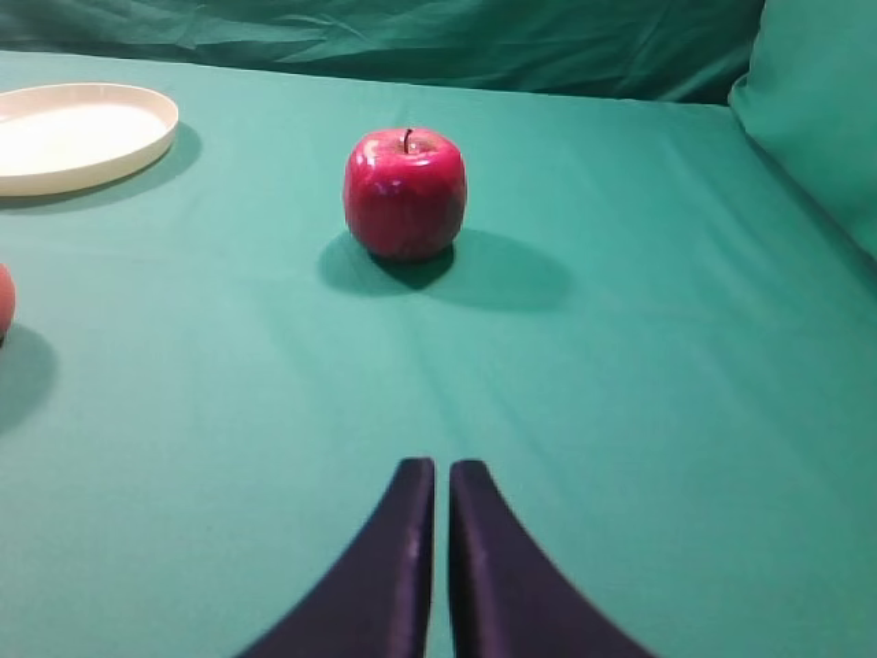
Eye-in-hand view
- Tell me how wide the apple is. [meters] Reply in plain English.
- For the apple, the width is 0.072m.
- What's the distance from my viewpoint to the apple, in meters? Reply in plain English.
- The photo places the apple at a depth of 0.376m.
